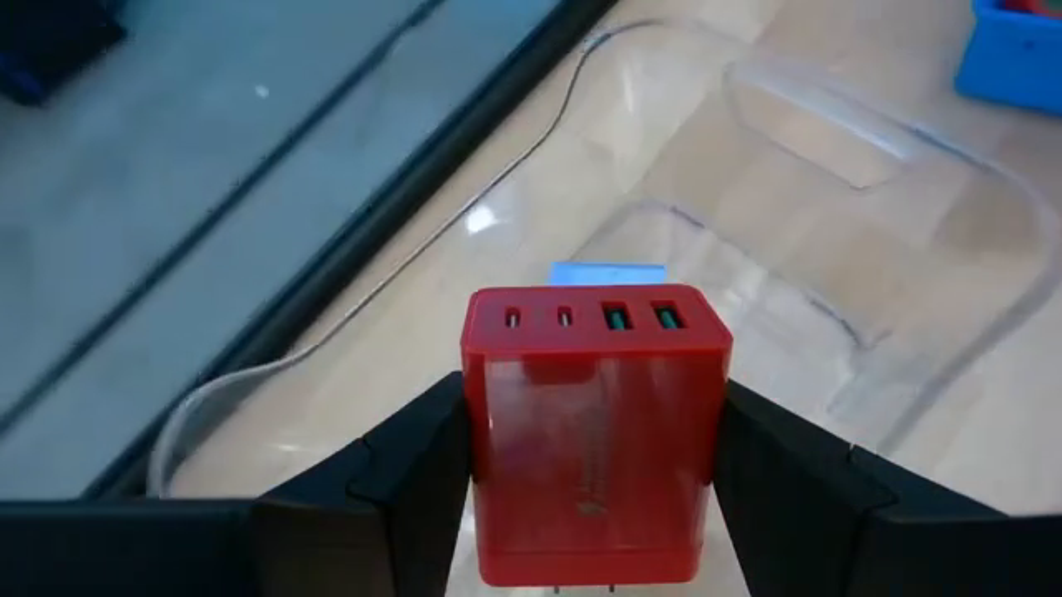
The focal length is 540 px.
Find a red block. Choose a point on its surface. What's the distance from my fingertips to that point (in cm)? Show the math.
Where the fingertips would meet: at (585, 398), depth ≈ 11.0 cm
Red block: at (594, 395), depth ≈ 9.2 cm
Forward = object depth − fingertip depth = 9.2 − 11.0 = -1.8 cm
Right of the fingertips ≈ 0.0 cm
Down from the fingertips ≈ -0.3 cm
Distance = √(forward² + right² + down²) = √((-1.8)² + 0.0² + (-0.3)²) = 1.8 cm
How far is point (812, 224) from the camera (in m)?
0.275
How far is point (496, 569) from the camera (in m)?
0.105
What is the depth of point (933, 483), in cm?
6.4
